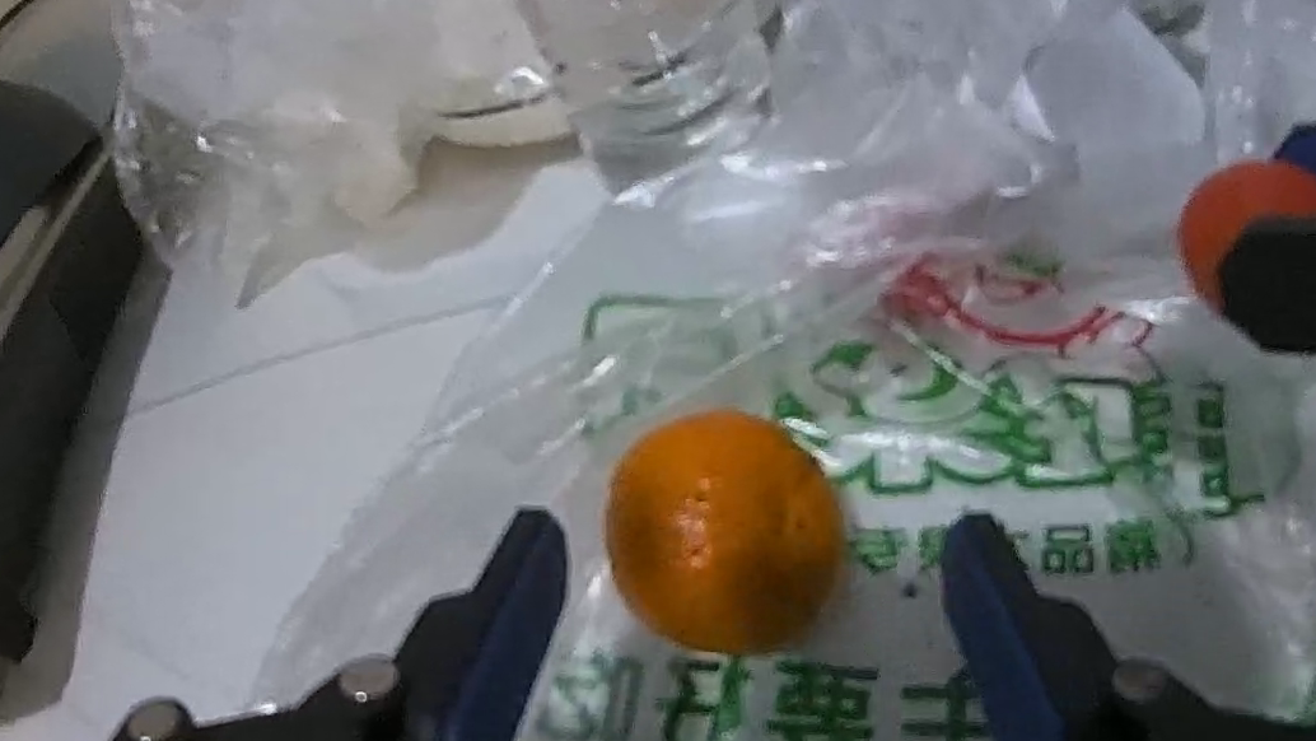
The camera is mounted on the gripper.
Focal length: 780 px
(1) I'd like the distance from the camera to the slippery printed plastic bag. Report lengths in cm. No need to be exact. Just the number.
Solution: 13
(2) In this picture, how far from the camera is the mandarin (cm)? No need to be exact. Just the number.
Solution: 12
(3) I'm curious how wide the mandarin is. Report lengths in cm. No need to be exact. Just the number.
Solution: 4
